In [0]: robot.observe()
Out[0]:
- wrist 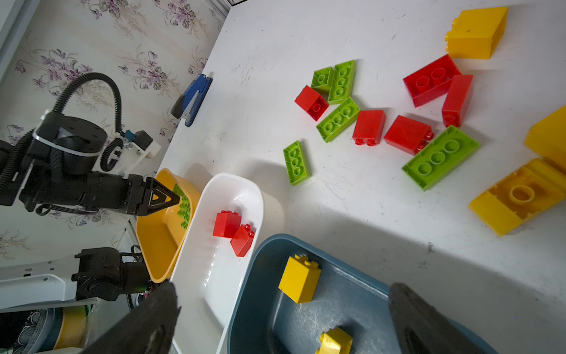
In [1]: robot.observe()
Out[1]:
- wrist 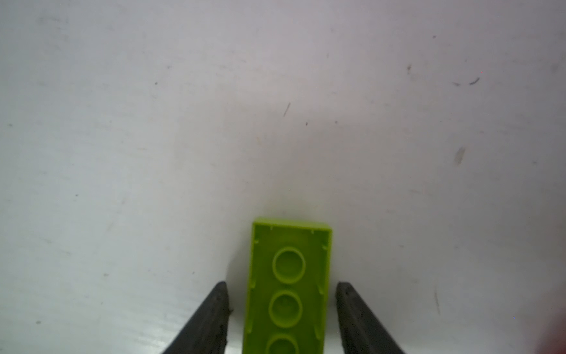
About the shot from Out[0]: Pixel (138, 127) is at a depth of seventy-one centimetres.
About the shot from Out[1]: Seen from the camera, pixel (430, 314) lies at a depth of ten centimetres.
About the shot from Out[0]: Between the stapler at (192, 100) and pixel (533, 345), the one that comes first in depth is pixel (533, 345).
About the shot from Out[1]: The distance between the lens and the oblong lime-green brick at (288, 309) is nine centimetres.
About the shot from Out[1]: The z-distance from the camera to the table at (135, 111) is nine centimetres.
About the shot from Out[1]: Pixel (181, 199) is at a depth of ten centimetres.
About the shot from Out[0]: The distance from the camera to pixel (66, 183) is thirty-two centimetres.
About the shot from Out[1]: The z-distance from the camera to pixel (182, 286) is ten centimetres.
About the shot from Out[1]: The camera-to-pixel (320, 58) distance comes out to ten centimetres.
